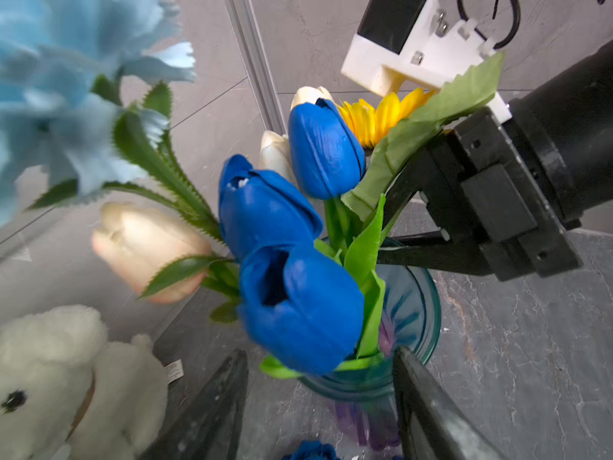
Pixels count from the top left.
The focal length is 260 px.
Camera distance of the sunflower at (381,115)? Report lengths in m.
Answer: 0.135 m
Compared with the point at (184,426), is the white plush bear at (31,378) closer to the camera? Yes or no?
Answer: no
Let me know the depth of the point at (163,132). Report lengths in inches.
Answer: 3.2 in
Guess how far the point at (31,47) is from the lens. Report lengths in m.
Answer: 0.054 m
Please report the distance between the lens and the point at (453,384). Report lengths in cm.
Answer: 30.0 cm
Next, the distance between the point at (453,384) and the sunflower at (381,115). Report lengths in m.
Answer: 0.310 m
